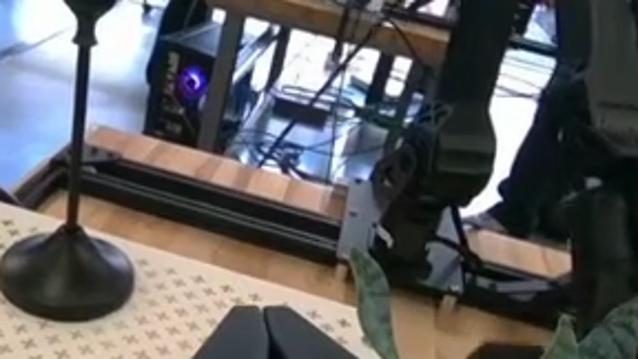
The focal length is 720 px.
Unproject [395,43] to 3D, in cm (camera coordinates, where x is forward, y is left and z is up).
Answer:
(196.2, -19.1, 35.5)

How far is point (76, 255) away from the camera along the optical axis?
344 mm

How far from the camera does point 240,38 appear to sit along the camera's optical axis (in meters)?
2.046

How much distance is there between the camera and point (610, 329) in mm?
347

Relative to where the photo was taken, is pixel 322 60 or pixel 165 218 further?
pixel 322 60

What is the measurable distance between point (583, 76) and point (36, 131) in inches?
99.91

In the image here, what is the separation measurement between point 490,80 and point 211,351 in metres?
0.633

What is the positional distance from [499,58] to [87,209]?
42.6 centimetres

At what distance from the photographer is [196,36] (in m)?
2.583

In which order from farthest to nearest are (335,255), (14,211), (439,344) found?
1. (335,255)
2. (439,344)
3. (14,211)

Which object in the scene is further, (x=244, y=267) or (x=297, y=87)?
(x=297, y=87)

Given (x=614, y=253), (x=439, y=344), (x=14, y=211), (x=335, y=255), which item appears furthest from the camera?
(x=335, y=255)

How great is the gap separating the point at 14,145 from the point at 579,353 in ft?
8.409

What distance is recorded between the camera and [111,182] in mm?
769

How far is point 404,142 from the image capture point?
0.724 meters

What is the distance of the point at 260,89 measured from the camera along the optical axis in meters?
3.032

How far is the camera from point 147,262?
1.286ft

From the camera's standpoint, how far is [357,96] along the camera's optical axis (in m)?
3.400

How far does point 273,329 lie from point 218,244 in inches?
25.65

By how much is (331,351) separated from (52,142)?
9.062 ft

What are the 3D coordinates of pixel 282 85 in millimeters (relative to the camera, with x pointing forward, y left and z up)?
(3154, 168, 405)

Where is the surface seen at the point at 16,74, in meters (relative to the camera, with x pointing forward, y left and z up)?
(3.150, 1.385, 0.489)
